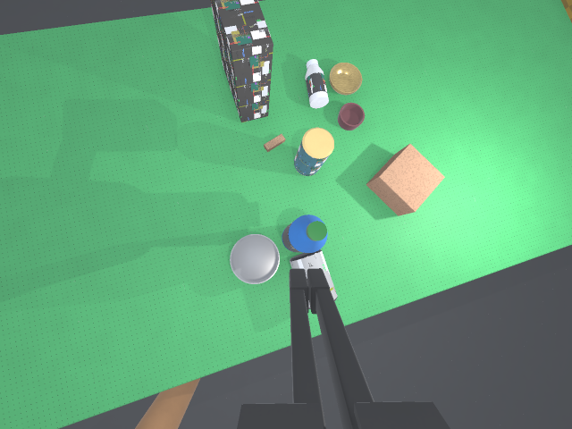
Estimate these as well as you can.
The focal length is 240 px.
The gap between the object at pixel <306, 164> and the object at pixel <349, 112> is 10.2 centimetres.
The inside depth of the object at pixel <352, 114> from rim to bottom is 2.3 centimetres.
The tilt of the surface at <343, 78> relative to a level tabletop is 1 deg.
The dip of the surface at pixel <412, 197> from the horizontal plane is 0 deg.
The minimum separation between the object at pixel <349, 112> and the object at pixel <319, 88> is 3.5 centimetres.
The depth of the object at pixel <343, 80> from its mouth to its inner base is 2.2 centimetres.
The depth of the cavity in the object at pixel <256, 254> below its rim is 4.3 centimetres.
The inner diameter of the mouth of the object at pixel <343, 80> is 8.1 centimetres.
